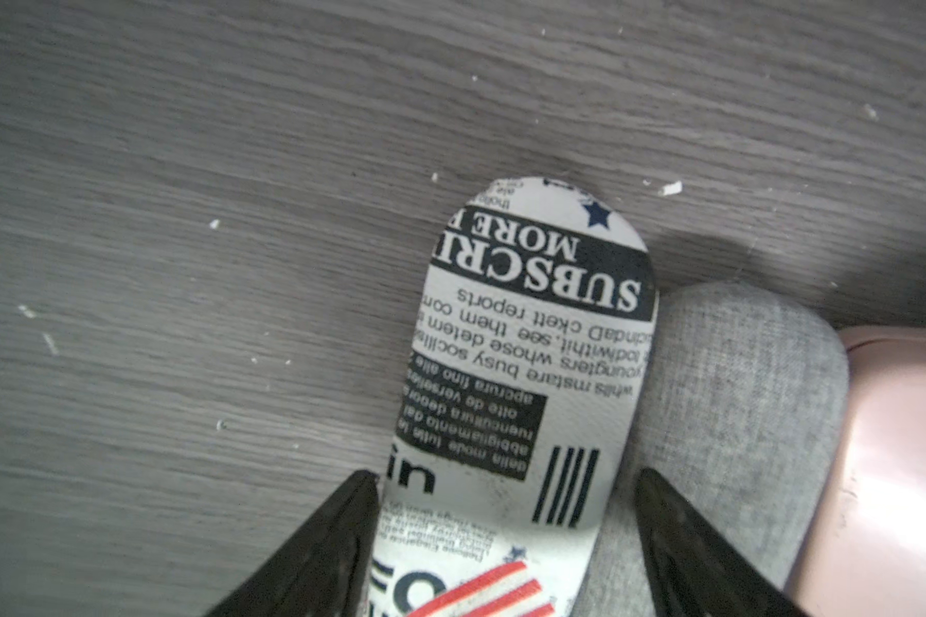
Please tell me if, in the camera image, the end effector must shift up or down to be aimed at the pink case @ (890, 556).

down

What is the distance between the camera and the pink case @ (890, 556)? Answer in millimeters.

95 mm

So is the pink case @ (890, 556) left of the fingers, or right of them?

right

